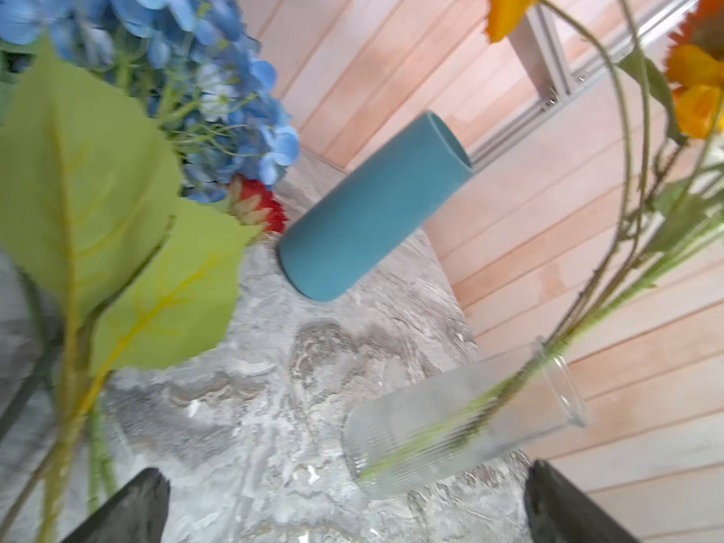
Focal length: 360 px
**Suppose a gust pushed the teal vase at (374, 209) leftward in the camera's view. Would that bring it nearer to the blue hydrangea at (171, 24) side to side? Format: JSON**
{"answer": "yes"}

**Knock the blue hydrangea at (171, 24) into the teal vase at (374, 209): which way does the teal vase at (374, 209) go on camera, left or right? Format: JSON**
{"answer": "right"}

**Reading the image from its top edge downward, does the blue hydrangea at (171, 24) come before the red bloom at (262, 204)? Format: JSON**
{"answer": "yes"}

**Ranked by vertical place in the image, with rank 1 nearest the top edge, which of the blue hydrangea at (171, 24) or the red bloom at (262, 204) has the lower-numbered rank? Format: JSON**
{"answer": "the blue hydrangea"}

